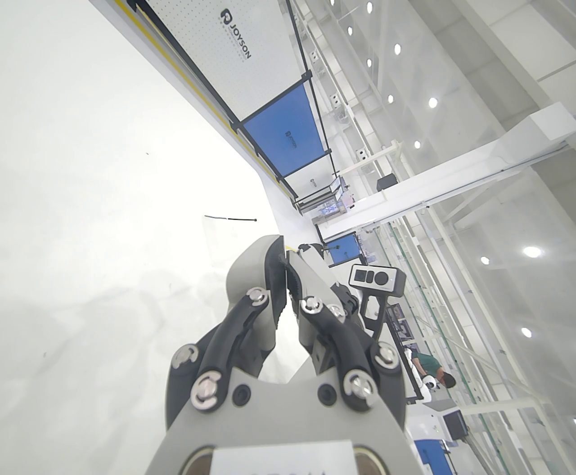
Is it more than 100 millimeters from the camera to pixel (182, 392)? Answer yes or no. No
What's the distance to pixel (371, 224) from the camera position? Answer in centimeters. 330 centimeters
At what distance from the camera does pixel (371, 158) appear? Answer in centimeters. 396 centimeters
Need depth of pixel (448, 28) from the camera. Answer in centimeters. 250 centimeters
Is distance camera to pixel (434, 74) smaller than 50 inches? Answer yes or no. No
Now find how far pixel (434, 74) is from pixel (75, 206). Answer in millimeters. 4442 millimeters
